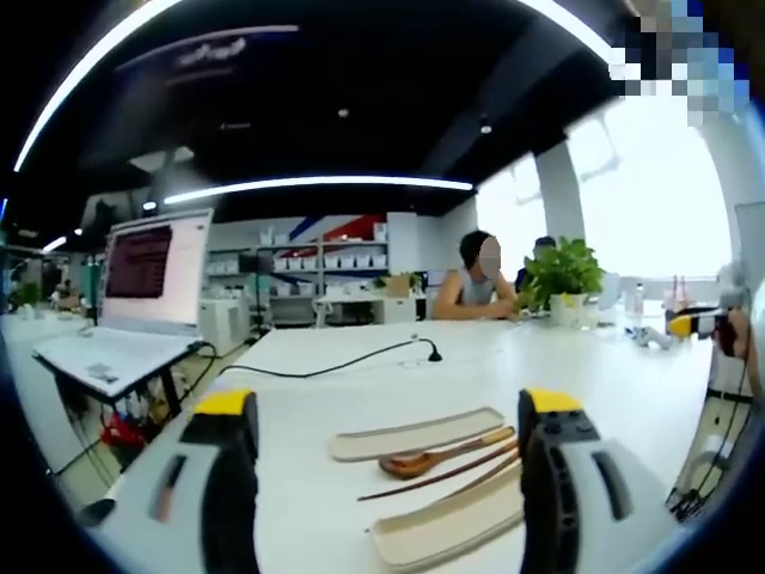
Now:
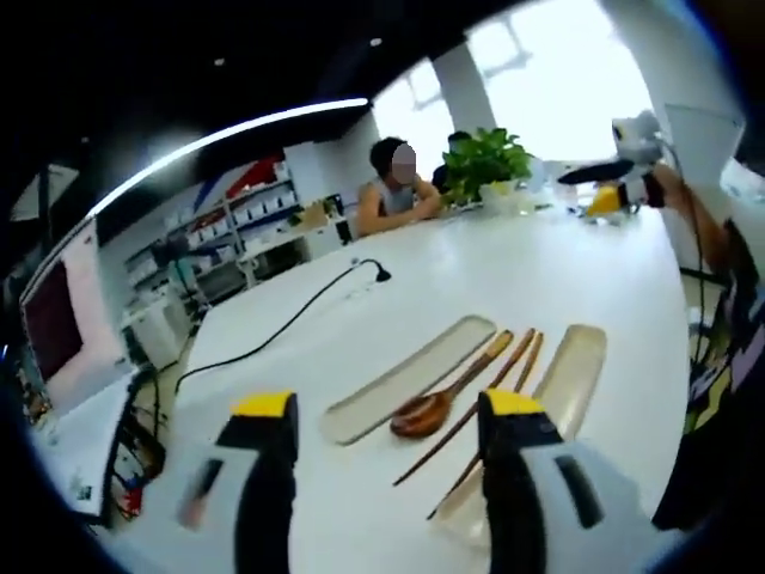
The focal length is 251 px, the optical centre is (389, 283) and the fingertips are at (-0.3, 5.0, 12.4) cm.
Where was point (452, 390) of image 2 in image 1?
[442, 455]
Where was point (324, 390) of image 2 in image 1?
[343, 421]
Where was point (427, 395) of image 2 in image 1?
[421, 451]
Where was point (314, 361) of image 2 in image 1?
[347, 400]
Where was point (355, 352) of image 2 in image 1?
[383, 405]
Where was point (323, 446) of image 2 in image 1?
[322, 457]
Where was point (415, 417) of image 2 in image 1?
[400, 462]
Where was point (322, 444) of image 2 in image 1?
[322, 455]
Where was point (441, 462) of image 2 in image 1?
[405, 498]
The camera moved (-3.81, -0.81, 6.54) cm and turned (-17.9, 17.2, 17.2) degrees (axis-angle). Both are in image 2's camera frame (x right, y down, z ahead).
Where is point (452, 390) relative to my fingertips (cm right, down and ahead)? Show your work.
Match in image 1: (442, 455)
Lens distortion: too large to triangulate
Depth by eye ≈ 23.1 cm
Right of the camera ≈ 6.4 cm
Down from the camera ≈ 10.8 cm
From the fingertips = (right, down, depth) - fingertips = (6.4, 10.8, 23.1) - (-0.3, 5.0, 12.4) = (6.7, 5.8, 10.7) cm
Is that point where the fingertips would close? no
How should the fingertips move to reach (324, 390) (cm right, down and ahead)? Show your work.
Match in image 1: (343, 421)
Lens distortion: too large to triangulate
Depth by eye ≈ 28.9 cm
Right of the camera ≈ -8.2 cm
Down from the camera ≈ 13.5 cm
From the fingertips = (right, down, depth) - fingertips = (-8.2, 13.5, 28.9) - (-0.3, 5.0, 12.4) = (-7.9, 8.5, 16.5) cm
Is that point where the fingertips would close? no
